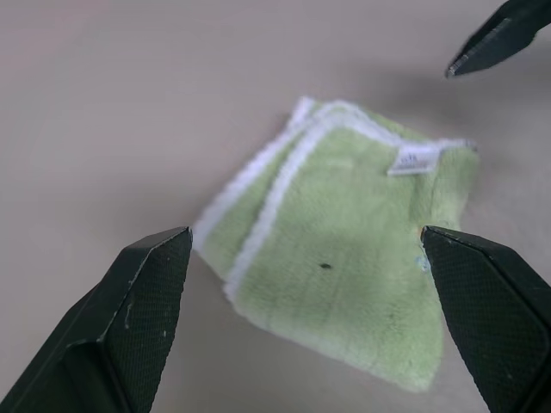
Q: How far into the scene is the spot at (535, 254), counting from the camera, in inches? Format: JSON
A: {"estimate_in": 7.0}
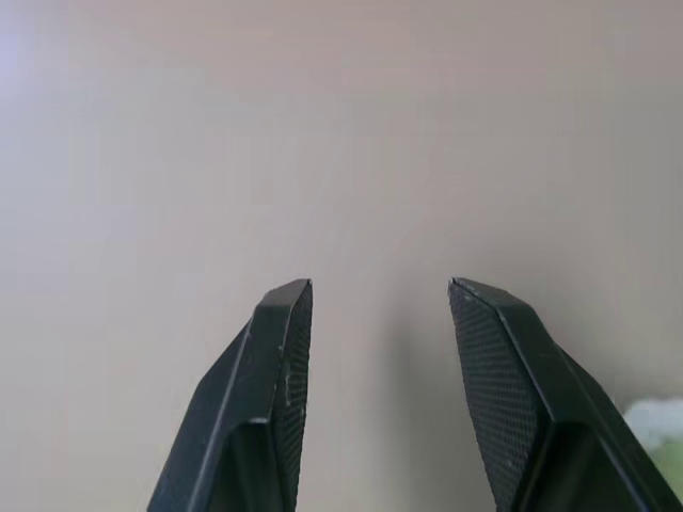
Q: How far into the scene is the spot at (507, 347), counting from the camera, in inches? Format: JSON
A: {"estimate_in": 2.7}
